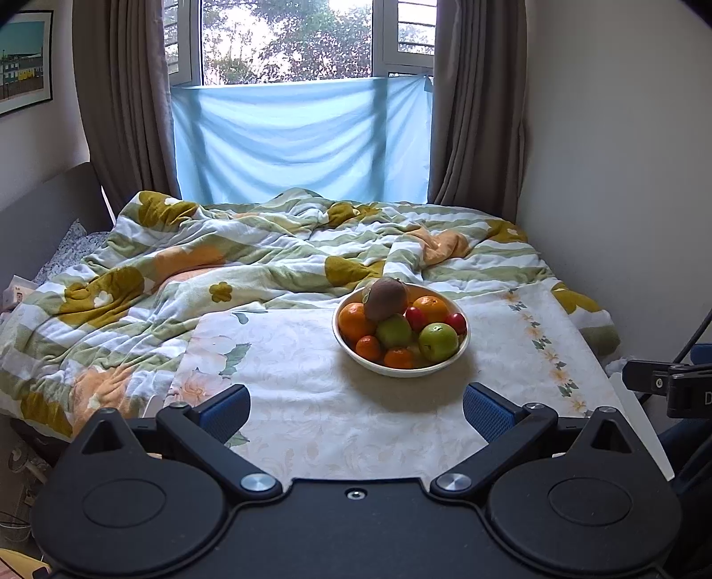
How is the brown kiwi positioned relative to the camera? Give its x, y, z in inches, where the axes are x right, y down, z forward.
(1.5, -0.6, 16.7)

